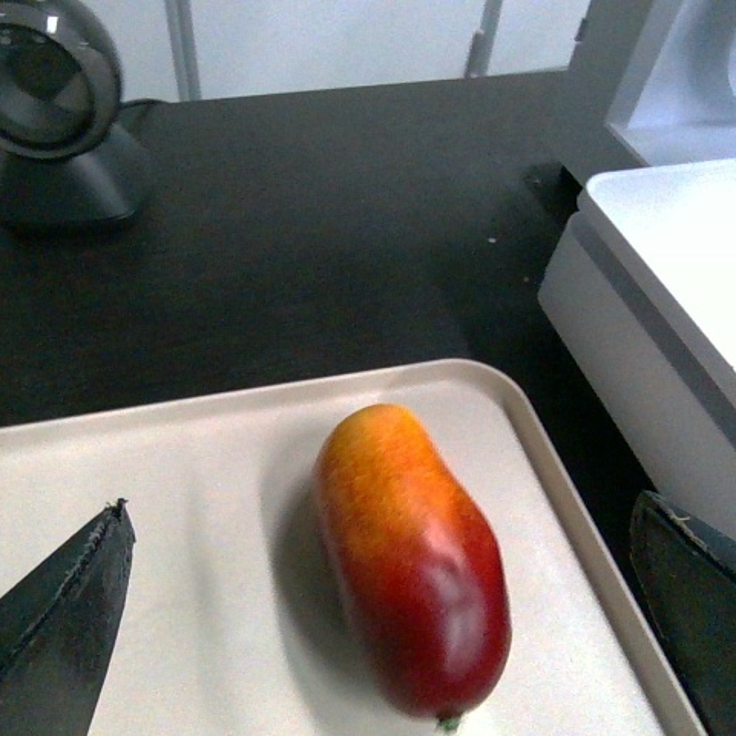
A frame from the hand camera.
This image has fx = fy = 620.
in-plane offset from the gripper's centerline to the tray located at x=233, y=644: Left 4 cm, down 13 cm
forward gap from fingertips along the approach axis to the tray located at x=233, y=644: 8 cm
